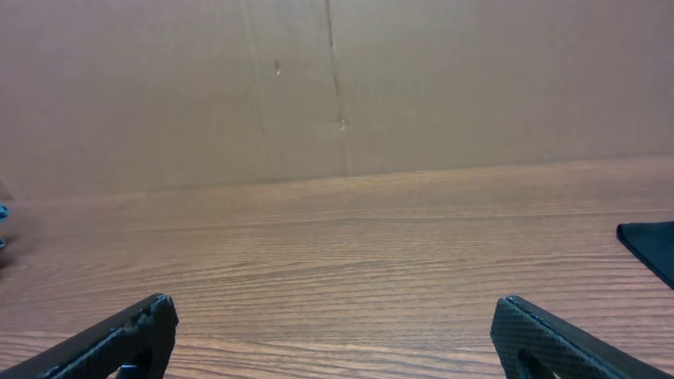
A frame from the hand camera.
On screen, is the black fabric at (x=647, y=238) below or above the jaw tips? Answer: above
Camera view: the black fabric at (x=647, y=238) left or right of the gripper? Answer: right
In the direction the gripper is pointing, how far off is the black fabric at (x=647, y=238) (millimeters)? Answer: 238
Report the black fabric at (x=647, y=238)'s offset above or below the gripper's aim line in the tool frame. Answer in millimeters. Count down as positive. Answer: 128
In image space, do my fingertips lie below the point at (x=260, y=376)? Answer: no
